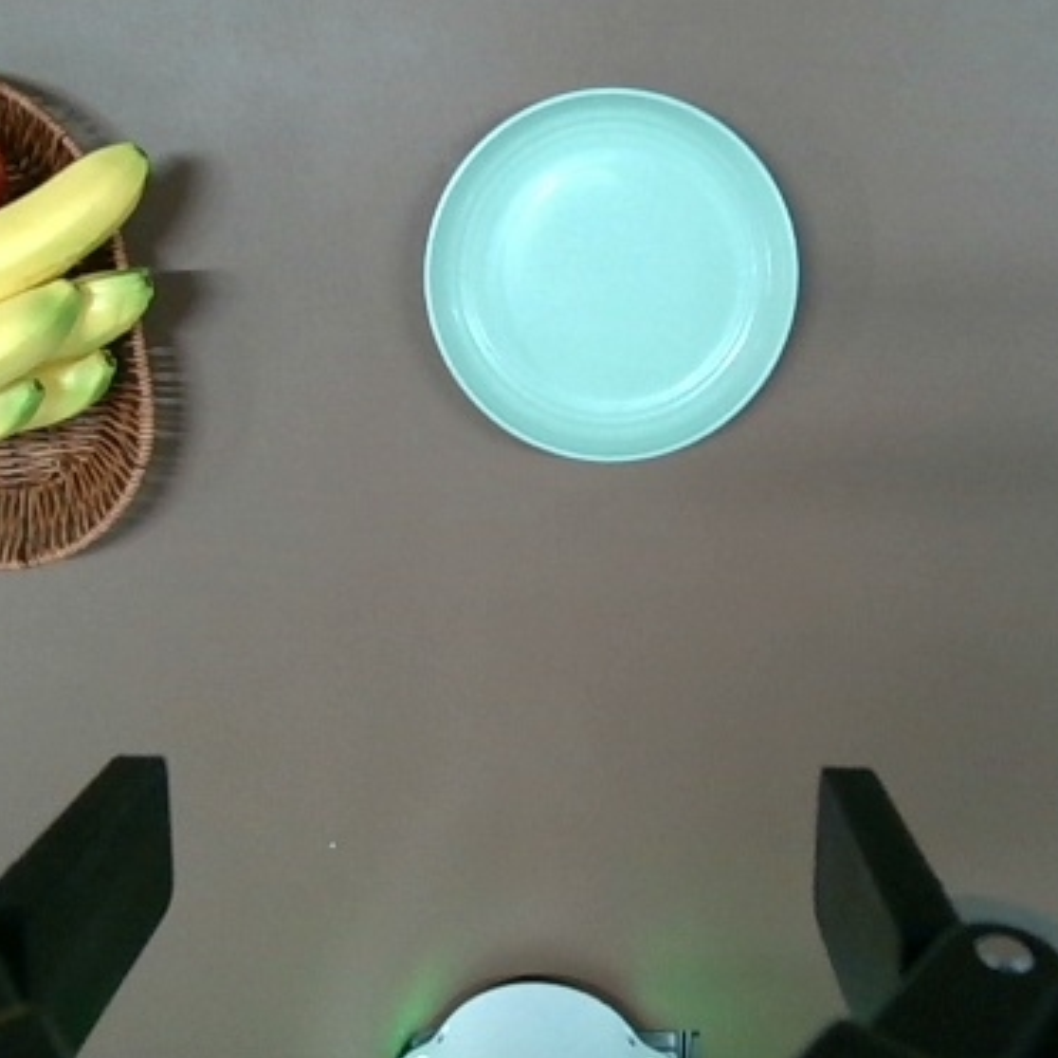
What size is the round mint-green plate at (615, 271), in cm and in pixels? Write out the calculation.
Real size: about 19.8 cm
Edge pixels: (425, 274), (797, 274)
Apparent size = 797 - 425 = 372 px
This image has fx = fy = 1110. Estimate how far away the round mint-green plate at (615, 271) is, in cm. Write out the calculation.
Distance = focal length * real size / apparent size = 1110 * 19.8 / 372 = 59.1 cm
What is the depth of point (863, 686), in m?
0.662
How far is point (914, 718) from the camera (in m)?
0.666
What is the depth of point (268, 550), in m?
0.656
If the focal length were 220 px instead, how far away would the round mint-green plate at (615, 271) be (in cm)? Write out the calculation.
Distance = focal length * real size / apparent size = 220 * 19.8 / 372 = 11.7 cm
